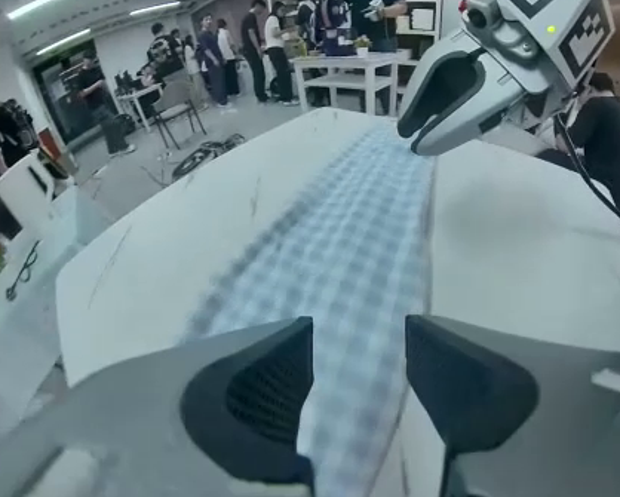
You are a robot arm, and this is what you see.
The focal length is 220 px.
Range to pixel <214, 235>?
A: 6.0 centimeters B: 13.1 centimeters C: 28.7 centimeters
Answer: C: 28.7 centimeters
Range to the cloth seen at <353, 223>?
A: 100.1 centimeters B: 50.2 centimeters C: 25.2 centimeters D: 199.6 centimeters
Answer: C: 25.2 centimeters
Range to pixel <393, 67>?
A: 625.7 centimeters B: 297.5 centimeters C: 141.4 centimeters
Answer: C: 141.4 centimeters
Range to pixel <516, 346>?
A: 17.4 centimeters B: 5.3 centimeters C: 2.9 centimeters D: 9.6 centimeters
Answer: B: 5.3 centimeters
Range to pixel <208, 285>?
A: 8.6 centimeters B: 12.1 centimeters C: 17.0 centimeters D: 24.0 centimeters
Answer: D: 24.0 centimeters
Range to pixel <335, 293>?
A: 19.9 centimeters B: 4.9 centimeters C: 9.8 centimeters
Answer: A: 19.9 centimeters
